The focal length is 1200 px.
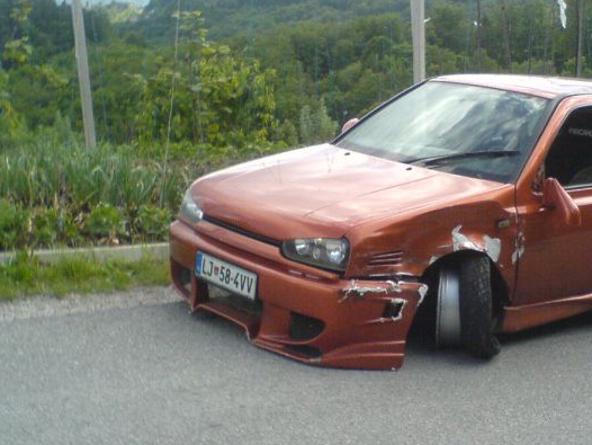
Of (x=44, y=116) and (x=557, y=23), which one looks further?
(x=557, y=23)

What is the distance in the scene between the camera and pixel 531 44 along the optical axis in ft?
53.9

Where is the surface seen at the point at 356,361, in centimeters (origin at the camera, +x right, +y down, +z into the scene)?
(31, 72, 624)

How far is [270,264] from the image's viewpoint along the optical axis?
6339 millimetres

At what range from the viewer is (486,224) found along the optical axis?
6.58m

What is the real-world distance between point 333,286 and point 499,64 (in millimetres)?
10483

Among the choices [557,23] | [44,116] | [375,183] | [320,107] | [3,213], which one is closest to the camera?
[375,183]

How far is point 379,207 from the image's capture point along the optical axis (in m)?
6.39

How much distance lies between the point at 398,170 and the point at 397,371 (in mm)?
1318

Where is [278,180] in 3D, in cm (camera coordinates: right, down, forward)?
(-10, -24, 698)

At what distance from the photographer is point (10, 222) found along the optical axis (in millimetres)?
8258

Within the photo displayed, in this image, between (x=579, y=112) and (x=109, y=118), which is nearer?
(x=579, y=112)

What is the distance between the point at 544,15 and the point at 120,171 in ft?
30.4

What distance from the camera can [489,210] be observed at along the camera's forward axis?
660 centimetres

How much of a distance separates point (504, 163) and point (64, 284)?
284 centimetres

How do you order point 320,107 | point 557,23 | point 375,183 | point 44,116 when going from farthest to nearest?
point 557,23 > point 320,107 > point 44,116 > point 375,183

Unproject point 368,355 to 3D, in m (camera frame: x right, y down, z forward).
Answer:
(0.38, 0.70, 6.25)

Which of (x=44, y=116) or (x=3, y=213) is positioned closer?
(x=3, y=213)

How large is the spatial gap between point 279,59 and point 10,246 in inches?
213

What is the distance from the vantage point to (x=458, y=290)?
6.53 metres

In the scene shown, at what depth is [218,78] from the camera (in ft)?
39.1

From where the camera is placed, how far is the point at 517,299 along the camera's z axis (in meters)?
6.84

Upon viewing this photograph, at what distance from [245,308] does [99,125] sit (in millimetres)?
4884
